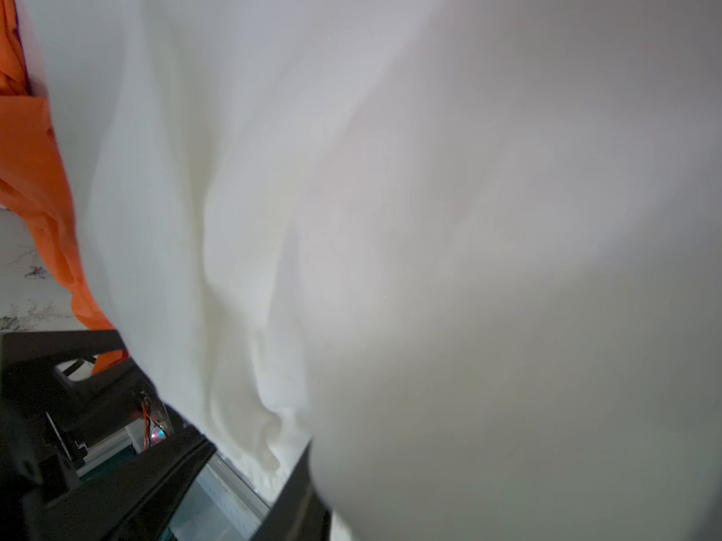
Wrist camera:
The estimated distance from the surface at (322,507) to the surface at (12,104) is 0.366 metres.
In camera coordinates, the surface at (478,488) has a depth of 0.070 metres.
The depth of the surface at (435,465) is 0.074 metres.
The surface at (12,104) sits 0.247 metres from the camera.
